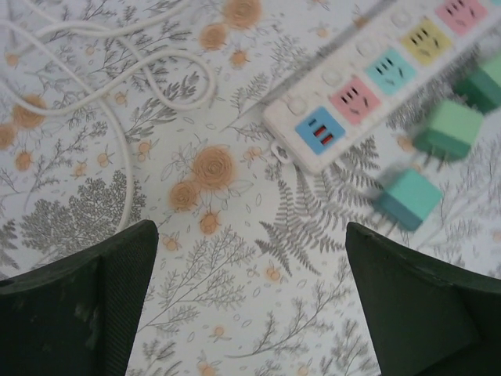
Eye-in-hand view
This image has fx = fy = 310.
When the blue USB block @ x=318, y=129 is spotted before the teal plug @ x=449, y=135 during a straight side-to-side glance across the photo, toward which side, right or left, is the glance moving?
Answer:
right
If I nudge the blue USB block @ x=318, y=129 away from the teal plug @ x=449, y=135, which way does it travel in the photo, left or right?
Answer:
left
